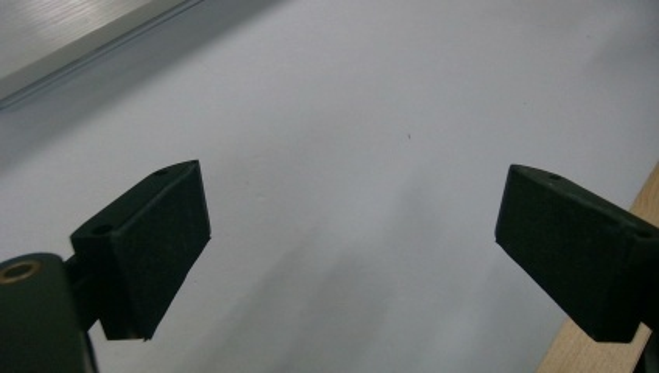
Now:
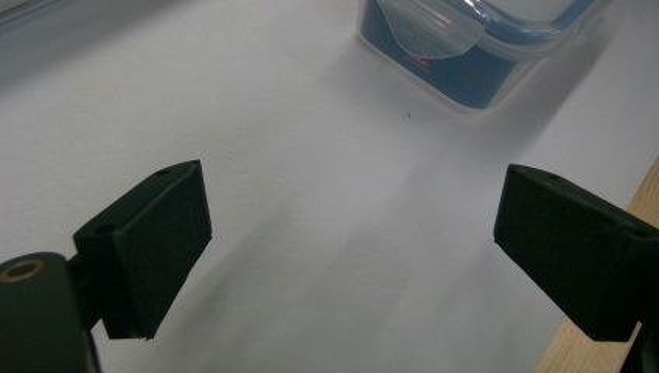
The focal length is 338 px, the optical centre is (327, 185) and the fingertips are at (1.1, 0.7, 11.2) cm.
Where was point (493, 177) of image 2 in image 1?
[493, 186]
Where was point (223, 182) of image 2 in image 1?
[241, 204]
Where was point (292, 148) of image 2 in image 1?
[303, 171]
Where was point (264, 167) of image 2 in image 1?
[278, 189]
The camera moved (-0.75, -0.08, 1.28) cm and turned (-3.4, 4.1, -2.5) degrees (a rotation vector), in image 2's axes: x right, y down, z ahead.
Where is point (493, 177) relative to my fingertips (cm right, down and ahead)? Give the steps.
Same point in image 1: (493, 186)
Lens distortion: small
With the camera's turn undone = (493, 186) rotated by (3.4, -4.1, 2.5) degrees = (464, 173)
Disparity in x = 464 - 493 = -29 px
Pixels from centre = 464 - 327 = 137 px
Depth = (focal length * move right - pixels from centre * move ahead) / disparity = (338 * (-0.75) - 137 * 1.28) / (-29) = (-253.5 - 175.36) / (-29) = -428.86 / (-29) = 14.8 cm
Right of the camera = (x - centre x) * depth / focal length = (493 - 327) * 14.8 / 338 = 7.3 cm
Down from the camera = (y - centre y) * depth / focal length = (177 - 185) * 14.8 / 338 = -0.4 cm
Offset = (right, down, depth) - fingertips = (7.3, -0.4, 14.8) - (1.1, 0.7, 11.2) = (6.2, -1.1, 3.6) cm
Is that point where the fingertips would close? no
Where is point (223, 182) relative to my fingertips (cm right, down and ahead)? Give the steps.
Same point in image 1: (241, 204)
Lens distortion: small
With the camera's turn undone = (241, 204) rotated by (3.4, -4.1, 2.5) degrees = (215, 180)
Disparity in x = 215 - 223 = -8 px, too small to triangulate
Depth by eye ~ 13.2 cm
Right of the camera = (x - centre x) * depth / focal length = (223 - 327) * 13.2 / 338 = -4.1 cm
Down from the camera = (y - centre y) * depth / focal length = (182 - 185) * 13.2 / 338 = -0.1 cm
Offset = (right, down, depth) - fingertips = (-4.1, -0.1, 13.2) - (1.1, 0.7, 11.2) = (-5.2, -0.8, 2.0) cm
Is that point where the fingertips would close? no
